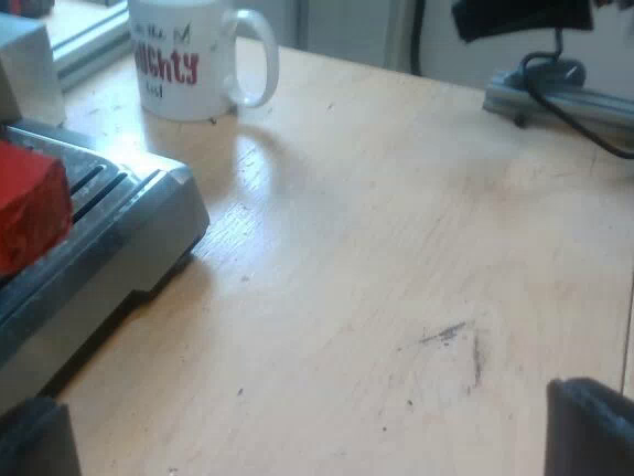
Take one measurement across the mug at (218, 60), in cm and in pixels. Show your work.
Actual size ≈ 11.0 cm
Edge pixels: (136, 60), (278, 60)
Size in pixels = 278 - 136 = 142 px
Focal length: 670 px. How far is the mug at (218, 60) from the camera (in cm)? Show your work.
Distance = focal length · actual size / size in pixels = 670 · 11.0 / 142 = 51.9 cm
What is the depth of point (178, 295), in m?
0.38
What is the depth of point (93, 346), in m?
0.35
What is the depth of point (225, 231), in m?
0.43
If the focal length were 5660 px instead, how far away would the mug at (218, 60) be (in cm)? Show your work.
Distance = focal length · actual size / size in pixels = 5660 · 11.0 / 142 = 438.5 cm
